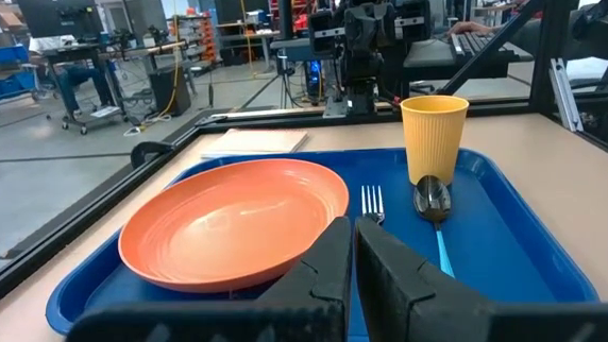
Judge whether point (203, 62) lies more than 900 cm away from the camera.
no

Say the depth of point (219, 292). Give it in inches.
Depth: 12.5 in.

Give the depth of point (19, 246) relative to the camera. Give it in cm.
It's 212.3 cm away.

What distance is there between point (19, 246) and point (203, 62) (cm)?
I get 339.5 cm.

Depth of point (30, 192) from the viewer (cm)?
Roughly 275.8 cm.

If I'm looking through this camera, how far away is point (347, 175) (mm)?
505 mm or so.

